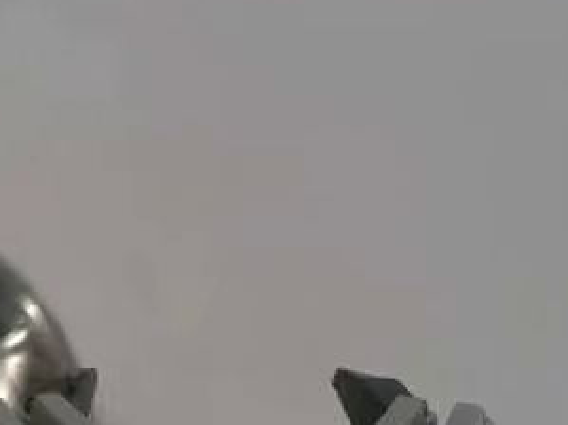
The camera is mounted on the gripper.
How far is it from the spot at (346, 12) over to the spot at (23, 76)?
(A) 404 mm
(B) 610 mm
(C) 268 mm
A
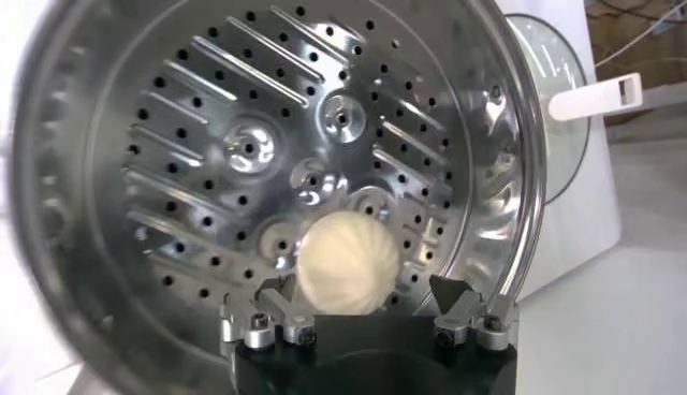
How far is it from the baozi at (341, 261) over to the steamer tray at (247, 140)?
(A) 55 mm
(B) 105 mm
B
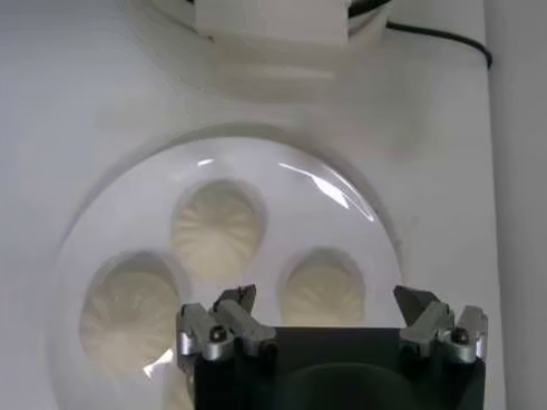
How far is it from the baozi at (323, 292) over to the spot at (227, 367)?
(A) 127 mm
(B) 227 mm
B
